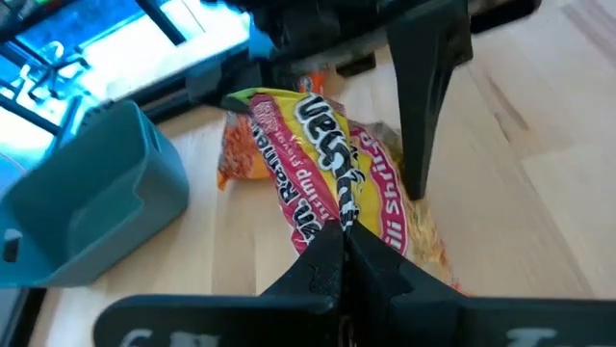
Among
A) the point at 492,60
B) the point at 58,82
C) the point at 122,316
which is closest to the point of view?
the point at 122,316

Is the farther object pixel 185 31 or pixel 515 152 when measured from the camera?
pixel 185 31

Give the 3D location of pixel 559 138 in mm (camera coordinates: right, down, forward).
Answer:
(189, -29, 234)

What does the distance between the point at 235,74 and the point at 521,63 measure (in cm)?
25.7

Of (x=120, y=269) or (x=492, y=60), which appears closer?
(x=492, y=60)

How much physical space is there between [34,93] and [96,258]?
144.01 inches

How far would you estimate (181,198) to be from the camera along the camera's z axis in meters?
0.334

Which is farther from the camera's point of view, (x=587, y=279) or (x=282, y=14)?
(x=587, y=279)

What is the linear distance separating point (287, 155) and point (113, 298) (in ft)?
1.058

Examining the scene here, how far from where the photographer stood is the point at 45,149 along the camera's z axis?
2.432 m

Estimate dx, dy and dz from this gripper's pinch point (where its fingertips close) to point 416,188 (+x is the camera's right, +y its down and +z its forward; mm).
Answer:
(37, -14, 29)

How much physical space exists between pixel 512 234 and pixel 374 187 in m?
0.151

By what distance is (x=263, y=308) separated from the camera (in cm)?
3.5

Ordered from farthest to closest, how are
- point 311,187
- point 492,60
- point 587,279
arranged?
point 492,60 → point 587,279 → point 311,187

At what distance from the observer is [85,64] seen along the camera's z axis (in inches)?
119.05

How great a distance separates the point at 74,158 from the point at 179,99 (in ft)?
0.472

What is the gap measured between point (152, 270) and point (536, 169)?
363 millimetres

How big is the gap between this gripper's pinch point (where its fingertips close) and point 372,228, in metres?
0.016

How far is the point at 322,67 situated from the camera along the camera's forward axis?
6.86 inches

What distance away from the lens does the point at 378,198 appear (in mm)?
125

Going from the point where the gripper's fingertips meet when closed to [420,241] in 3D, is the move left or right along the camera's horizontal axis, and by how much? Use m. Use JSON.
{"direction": "right", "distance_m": 0.039}

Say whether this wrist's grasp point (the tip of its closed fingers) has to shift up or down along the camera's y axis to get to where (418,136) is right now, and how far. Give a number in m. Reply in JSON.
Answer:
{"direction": "up", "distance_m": 0.036}

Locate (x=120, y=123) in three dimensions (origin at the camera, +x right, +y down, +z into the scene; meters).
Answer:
(-0.224, -0.062, 0.364)

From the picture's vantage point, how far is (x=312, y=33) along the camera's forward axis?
5.87 inches

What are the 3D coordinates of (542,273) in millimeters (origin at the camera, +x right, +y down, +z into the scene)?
(150, 63, 200)

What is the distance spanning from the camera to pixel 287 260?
0.893 ft

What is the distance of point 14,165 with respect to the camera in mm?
2504
